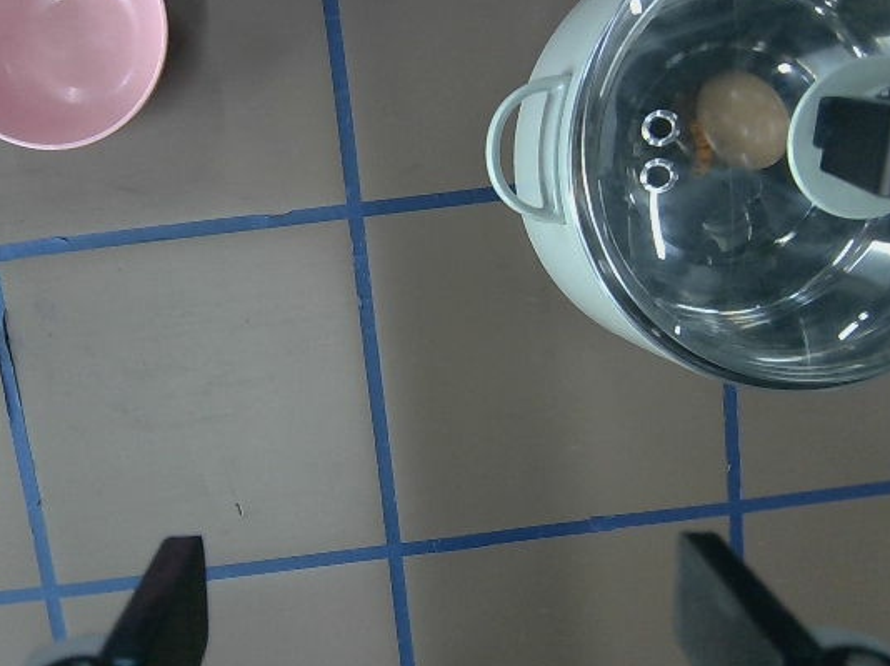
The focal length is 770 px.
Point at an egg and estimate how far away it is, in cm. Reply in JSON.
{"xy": [744, 115], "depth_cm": 42.0}
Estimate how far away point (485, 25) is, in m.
0.488
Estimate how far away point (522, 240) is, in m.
0.507
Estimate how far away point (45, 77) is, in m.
0.476
